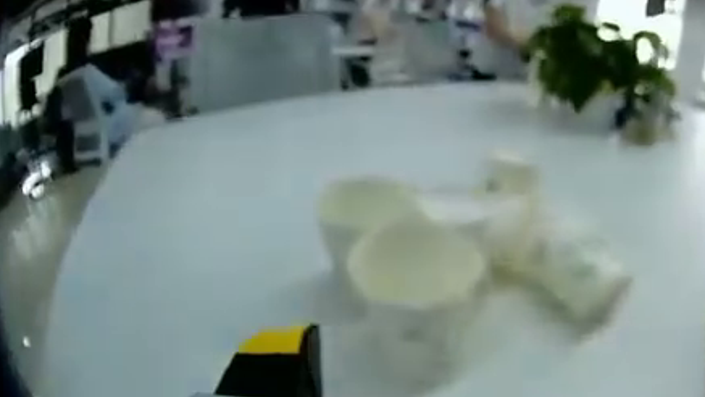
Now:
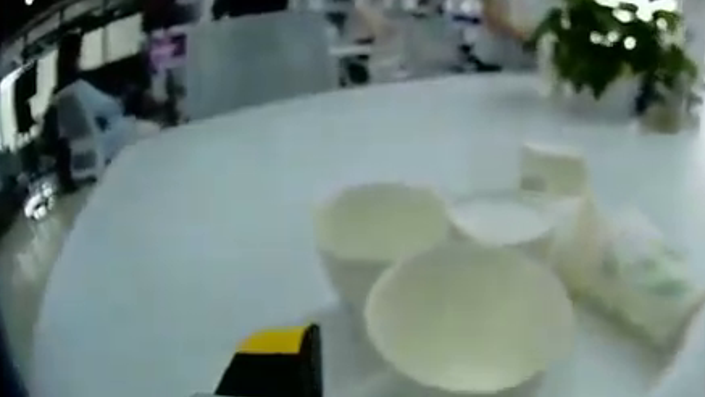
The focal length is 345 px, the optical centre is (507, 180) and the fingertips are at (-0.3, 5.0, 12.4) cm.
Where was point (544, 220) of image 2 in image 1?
[486, 210]
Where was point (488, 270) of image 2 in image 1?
[436, 240]
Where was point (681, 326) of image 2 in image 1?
[602, 306]
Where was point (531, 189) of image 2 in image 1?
[490, 189]
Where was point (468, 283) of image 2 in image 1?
[421, 247]
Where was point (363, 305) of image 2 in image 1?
[347, 260]
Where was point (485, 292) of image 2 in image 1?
[431, 254]
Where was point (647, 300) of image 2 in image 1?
[568, 281]
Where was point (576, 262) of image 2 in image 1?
[515, 247]
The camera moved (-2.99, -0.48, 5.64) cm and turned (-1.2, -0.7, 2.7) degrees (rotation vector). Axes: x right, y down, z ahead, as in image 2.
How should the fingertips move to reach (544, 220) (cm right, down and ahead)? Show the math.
Match in image 1: (486, 210)
Lens distortion: small
With the camera's turn undone = (486, 210) rotated by (1.2, 0.7, -2.7) degrees = (492, 204)
Disparity in x = 492 - 544 = -52 px
Pixels from centre = 492 - 507 = -15 px
Depth = (focal length · move right - pixels from centre · move ahead) / disparity = (345 · (-2.99) - (-15) · 5.64) / (-52) = (-1031.55 - (-84.6)) / (-52) = -946.95 / (-52) = 18.2 cm
Right of the camera = (x - centre x) · depth / focal length = (544 - 507) · 18.2 / 345 = 2.0 cm
Down from the camera = (y - centre y) · depth / focal length = (220 - 180) · 18.2 / 345 = 2.1 cm
Offset = (right, down, depth) - fingertips = (2.0, 2.1, 18.2) - (-0.3, 5.0, 12.4) = (2.3, -2.9, 5.8) cm
Would the fingertips close on that exact spot? no
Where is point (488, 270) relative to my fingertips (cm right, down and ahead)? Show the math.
Match in image 1: (436, 240)
Lens distortion: small
With the camera's turn undone = (436, 240) rotated by (1.2, 0.7, -2.7) degrees = (443, 236)
Disparity in x = 443 - 488 = -45 px
Pixels from centre = 443 - 507 = -64 px
Depth = (focal length · move right - pixels from centre · move ahead) / disparity = (345 · (-2.99) - (-64) · 5.64) / (-45) = (-1031.55 - (-360.96)) / (-45) = -670.59 / (-45) = 14.9 cm
Right of the camera = (x - centre x) · depth / focal length = (488 - 507) · 14.9 / 345 = -0.8 cm
Down from the camera = (y - centre y) · depth / focal length = (270 - 180) · 14.9 / 345 = 3.9 cm
Offset = (right, down, depth) - fingertips = (-0.8, 3.9, 14.9) - (-0.3, 5.0, 12.4) = (-0.5, -1.1, 2.5) cm
Would the fingertips close on that exact spot? no
